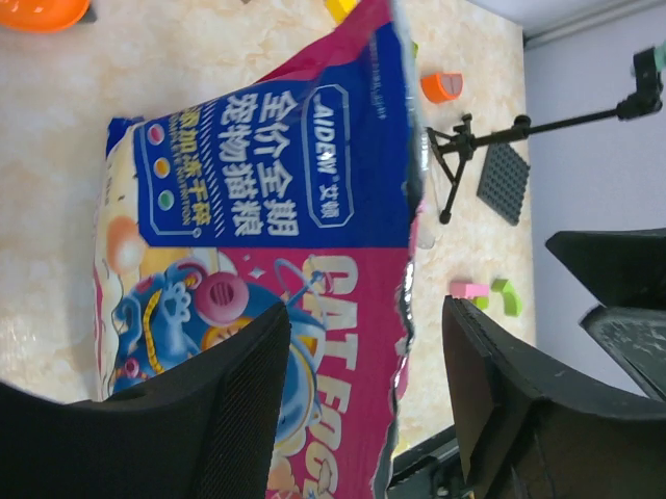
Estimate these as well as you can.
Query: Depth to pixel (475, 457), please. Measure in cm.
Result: 10.0 cm.
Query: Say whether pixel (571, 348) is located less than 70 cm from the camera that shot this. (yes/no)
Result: No.
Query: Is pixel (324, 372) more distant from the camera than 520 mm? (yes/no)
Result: No.
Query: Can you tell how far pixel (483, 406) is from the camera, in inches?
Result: 3.6 in.
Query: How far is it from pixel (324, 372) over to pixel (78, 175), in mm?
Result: 298 mm.
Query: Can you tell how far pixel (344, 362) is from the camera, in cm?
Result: 24.0 cm.
